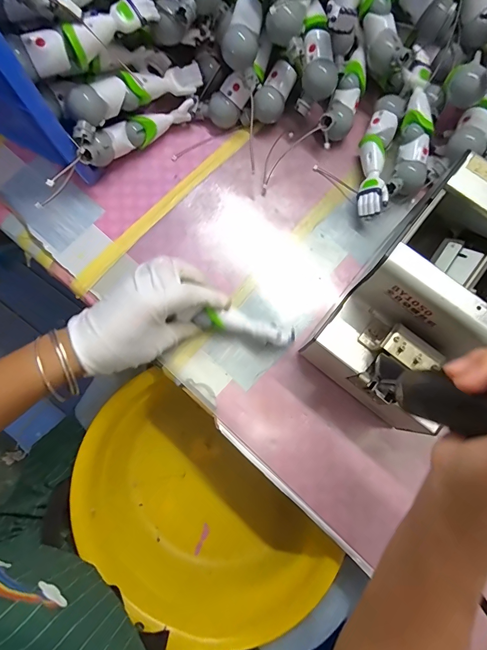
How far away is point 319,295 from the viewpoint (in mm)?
390

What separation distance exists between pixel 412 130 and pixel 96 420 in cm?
47.0

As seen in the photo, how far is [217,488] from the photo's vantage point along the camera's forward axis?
0.482 metres

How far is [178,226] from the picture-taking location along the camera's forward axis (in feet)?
1.333

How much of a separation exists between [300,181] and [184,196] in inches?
5.39

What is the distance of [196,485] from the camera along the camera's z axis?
483 millimetres

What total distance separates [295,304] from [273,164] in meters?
0.165

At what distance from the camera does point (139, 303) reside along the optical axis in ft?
1.010

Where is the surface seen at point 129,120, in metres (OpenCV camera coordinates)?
(-0.123, -0.221, 0.387)

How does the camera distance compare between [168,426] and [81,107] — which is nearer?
[81,107]

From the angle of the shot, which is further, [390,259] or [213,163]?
[213,163]

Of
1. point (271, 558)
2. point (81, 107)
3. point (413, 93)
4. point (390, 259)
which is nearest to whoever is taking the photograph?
point (390, 259)

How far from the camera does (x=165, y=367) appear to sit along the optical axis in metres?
0.379

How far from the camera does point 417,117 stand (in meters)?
0.393

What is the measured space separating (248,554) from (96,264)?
15.75 inches

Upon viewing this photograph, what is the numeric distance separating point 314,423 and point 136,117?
377 millimetres

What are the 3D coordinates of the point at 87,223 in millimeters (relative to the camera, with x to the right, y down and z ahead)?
(-176, -114, 403)

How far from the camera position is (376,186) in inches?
15.15

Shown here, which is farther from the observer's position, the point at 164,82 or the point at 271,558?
the point at 271,558

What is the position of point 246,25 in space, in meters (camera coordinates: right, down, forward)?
(0.003, -0.298, 0.356)

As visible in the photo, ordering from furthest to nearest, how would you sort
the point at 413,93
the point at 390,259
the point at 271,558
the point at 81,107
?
the point at 271,558
the point at 413,93
the point at 81,107
the point at 390,259

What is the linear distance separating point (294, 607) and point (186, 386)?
0.850 ft

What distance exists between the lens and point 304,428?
0.364 metres
